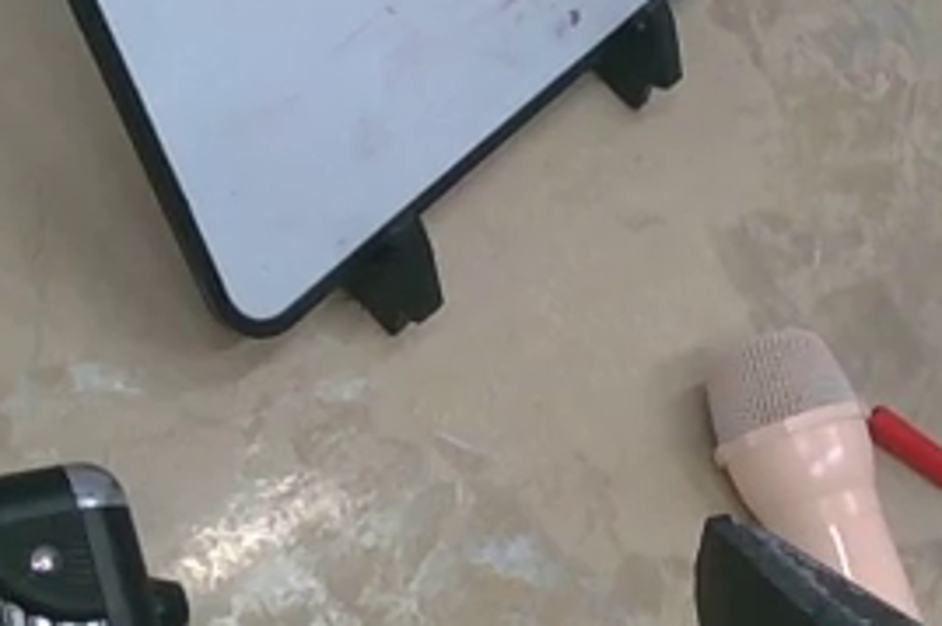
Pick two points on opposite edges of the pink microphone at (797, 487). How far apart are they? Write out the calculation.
Actual span: about 3.9 cm
Edges: (748, 501), (873, 467)
Span in the image = sqrt((873 - 748)^2 + (501 - 467)^2) = 130 px
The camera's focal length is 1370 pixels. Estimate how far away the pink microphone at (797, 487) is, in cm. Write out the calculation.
Distance from the camera = focal length * actual span / span in the image = 1370 * 3.9 / 130 = 41.1 cm
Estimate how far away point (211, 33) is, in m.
0.359
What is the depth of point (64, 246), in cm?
39.8
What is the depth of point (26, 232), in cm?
39.5
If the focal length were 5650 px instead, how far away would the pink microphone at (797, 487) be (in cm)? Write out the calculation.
Distance from the camera = focal length * actual span / span in the image = 5650 * 3.9 / 130 = 169.5 cm
